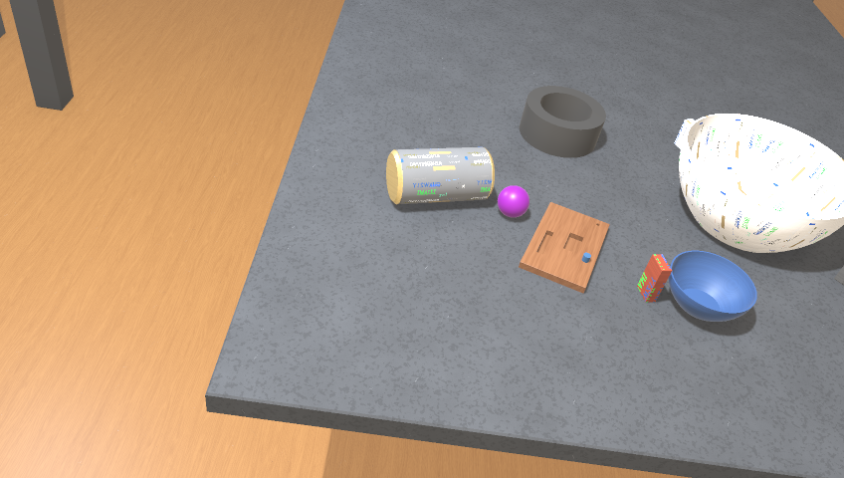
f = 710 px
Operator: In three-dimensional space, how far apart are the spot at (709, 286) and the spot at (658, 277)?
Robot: ~9.4 cm.
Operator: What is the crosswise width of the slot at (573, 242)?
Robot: ~1.7 cm.
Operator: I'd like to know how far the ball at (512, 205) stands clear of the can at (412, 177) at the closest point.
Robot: ~1.0 cm.
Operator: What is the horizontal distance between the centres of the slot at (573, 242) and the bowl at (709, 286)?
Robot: ~15.8 cm.
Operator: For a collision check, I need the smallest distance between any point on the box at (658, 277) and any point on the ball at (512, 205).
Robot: ~15.7 cm.
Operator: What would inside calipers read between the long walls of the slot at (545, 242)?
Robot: ~0.9 cm.
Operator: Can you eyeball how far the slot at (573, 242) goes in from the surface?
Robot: ~0.7 cm.
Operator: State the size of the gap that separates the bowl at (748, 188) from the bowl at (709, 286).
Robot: ~5.2 cm.
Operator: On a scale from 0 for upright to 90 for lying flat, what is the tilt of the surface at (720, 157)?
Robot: ~30 deg.
